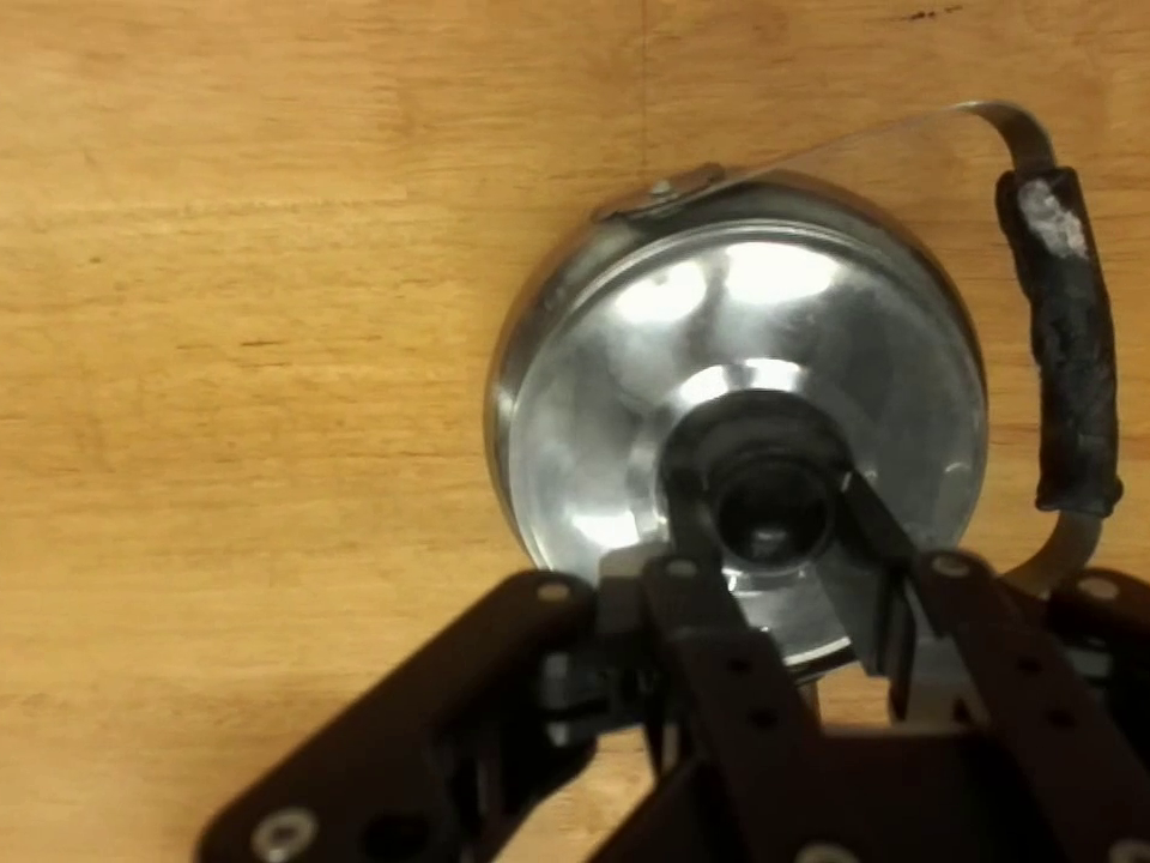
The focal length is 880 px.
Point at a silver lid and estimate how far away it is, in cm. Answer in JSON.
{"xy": [750, 291], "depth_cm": 16.8}
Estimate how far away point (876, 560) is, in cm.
13.7
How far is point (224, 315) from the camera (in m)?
0.25
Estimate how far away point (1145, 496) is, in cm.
26.3
